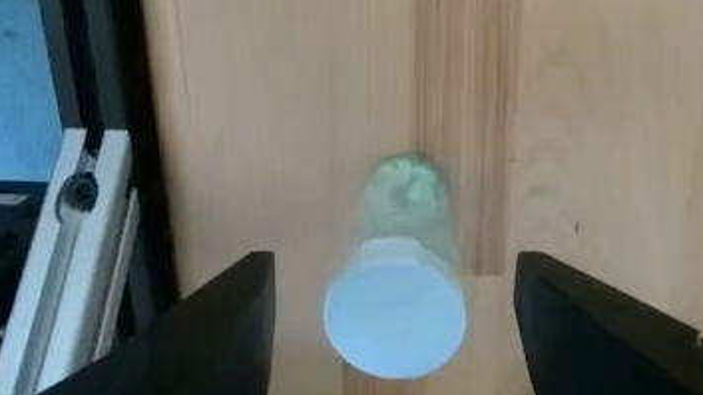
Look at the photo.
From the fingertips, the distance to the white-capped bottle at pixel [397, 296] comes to 6 mm.
